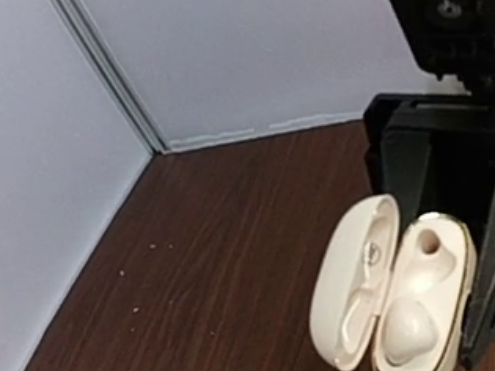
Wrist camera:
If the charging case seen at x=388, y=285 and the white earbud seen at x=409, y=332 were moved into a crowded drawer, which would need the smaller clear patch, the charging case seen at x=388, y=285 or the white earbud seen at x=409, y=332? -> the white earbud
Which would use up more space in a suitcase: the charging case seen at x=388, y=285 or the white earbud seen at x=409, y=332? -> the charging case
